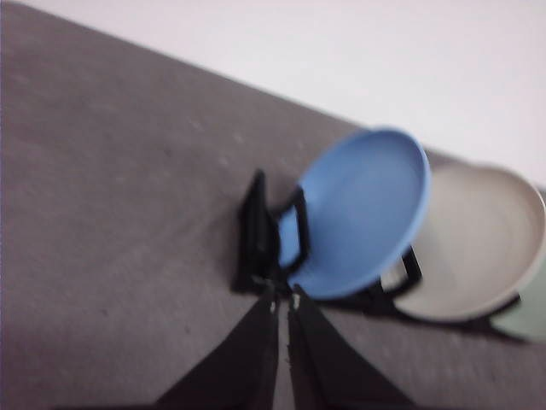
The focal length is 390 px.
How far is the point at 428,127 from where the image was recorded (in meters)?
0.815

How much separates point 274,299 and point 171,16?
70.4 cm

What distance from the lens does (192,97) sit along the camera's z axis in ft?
2.324

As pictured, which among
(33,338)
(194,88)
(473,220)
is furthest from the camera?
(194,88)

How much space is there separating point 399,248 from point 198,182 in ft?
0.999

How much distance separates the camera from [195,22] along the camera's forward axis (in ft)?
2.267

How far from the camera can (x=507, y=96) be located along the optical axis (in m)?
0.777

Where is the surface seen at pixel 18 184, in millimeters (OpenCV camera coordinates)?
(-286, -21, 419)

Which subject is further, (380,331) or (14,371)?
(380,331)

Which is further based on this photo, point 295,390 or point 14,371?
point 14,371

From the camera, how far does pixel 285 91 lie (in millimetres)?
765

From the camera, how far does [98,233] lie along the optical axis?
414 millimetres

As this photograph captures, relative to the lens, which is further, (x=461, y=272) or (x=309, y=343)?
(x=461, y=272)

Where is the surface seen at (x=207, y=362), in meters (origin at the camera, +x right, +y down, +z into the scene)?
(-0.016, 0.033, 0.082)

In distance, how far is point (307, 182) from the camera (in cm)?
51.1

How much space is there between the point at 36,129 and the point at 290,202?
334 millimetres

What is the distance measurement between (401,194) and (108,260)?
1.011 ft

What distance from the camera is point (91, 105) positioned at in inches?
22.62

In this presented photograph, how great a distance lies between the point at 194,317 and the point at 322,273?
13.7 cm

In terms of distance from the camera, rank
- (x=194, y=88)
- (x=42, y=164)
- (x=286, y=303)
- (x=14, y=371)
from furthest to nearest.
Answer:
1. (x=194, y=88)
2. (x=42, y=164)
3. (x=14, y=371)
4. (x=286, y=303)

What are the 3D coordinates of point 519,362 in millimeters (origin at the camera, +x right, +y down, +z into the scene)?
(310, 209, 514)

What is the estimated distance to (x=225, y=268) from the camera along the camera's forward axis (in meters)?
0.448

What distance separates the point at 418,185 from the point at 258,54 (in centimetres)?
46.2
